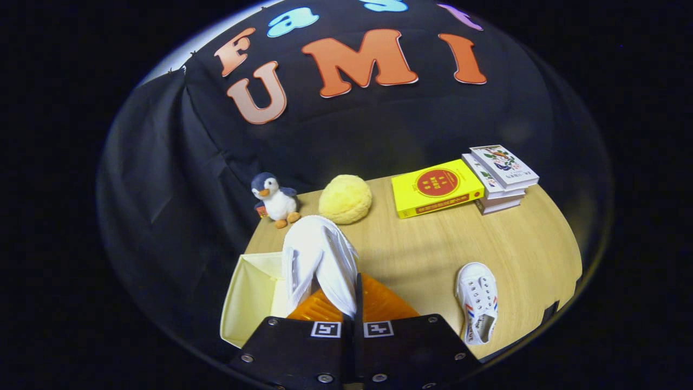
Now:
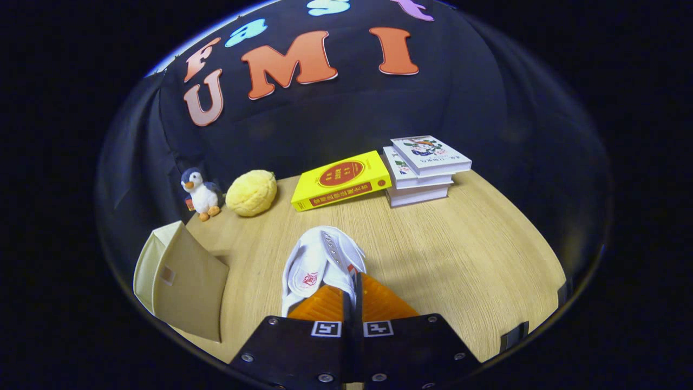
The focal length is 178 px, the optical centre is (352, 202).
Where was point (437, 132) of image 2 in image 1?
[502, 141]
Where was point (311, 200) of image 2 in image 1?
[416, 209]
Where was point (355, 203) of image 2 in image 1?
[452, 210]
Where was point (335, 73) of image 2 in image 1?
[416, 78]
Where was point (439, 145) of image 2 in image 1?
[512, 158]
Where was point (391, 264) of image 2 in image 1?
[491, 263]
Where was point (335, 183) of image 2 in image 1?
[437, 193]
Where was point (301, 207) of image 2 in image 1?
[405, 215]
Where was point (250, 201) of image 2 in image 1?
[353, 211]
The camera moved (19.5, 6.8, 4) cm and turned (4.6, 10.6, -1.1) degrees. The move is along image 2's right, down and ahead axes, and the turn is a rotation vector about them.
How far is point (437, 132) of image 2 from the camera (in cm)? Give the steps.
In image 1: (502, 141)
Lens distortion: too large to triangulate
Estimated depth ≈ 61.2 cm
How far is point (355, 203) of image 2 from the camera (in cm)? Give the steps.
In image 1: (452, 210)
Lens distortion: too large to triangulate
Estimated depth ≈ 45.4 cm
